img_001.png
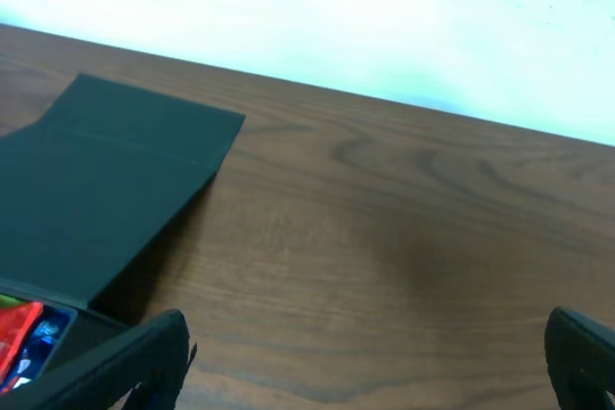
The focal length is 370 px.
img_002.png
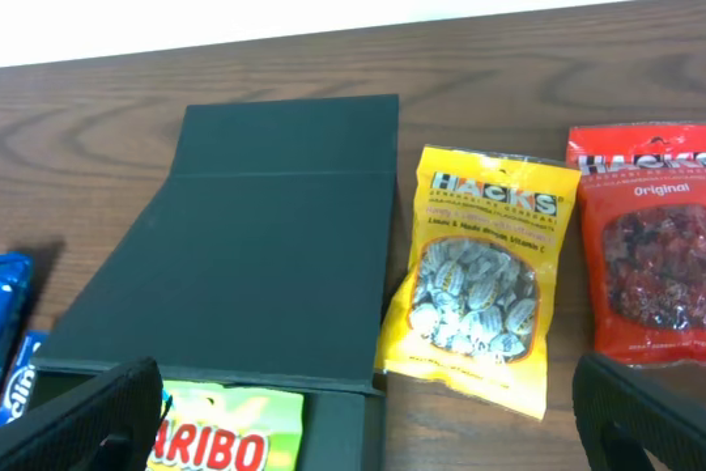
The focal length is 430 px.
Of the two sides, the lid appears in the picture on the left.
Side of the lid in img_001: left.
